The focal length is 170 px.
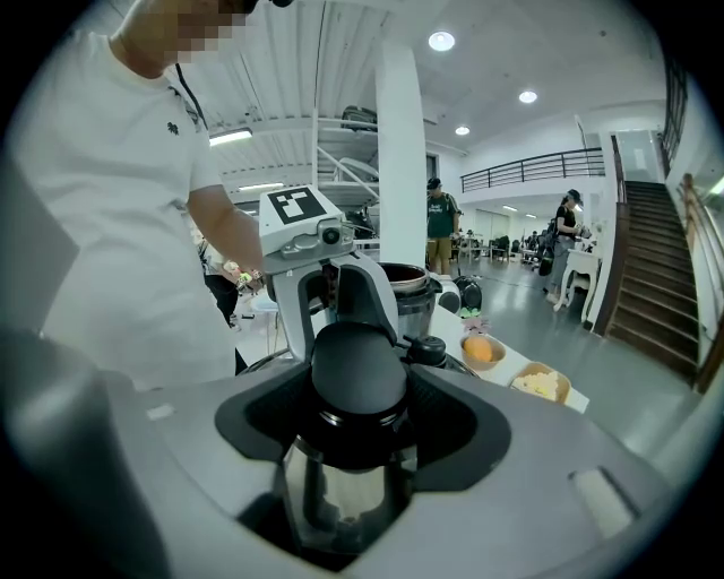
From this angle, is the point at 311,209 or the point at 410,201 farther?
the point at 410,201

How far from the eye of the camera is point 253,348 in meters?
1.515

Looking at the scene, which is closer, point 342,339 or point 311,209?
point 342,339

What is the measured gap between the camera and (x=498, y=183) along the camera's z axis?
15.708ft

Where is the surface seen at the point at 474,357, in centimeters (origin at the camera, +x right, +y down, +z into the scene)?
(24.9, 16.6, 32.8)

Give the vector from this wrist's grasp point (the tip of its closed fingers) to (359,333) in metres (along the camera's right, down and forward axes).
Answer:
(0.004, -0.015, 0.023)

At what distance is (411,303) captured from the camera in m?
0.287

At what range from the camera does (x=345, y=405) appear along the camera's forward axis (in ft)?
0.212

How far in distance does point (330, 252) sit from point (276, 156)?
4327mm

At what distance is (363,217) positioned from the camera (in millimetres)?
1319

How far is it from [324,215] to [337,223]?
0.018 m

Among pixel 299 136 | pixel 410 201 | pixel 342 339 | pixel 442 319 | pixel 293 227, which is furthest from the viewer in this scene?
pixel 299 136

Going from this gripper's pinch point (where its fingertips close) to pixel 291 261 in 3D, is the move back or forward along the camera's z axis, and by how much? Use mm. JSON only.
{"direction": "forward", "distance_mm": 57}

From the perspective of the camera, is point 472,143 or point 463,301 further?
point 472,143

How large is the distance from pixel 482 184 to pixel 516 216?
202.2 centimetres

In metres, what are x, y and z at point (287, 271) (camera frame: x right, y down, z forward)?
(-0.073, -0.012, 0.158)

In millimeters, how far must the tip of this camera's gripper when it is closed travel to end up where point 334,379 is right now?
31

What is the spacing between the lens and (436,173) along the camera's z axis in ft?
17.913

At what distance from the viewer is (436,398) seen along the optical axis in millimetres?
64

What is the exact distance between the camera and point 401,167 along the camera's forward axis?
94.8 centimetres

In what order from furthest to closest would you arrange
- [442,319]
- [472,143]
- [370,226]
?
[472,143], [370,226], [442,319]

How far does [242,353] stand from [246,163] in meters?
4.049

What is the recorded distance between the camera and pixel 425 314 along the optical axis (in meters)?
0.303

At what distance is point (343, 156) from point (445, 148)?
672.8cm

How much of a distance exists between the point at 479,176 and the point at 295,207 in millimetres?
8185

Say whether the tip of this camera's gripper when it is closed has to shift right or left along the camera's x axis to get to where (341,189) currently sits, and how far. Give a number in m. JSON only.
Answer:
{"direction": "left", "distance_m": 0.168}

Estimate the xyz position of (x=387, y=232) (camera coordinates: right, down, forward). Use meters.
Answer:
(0.157, -0.341, 1.093)
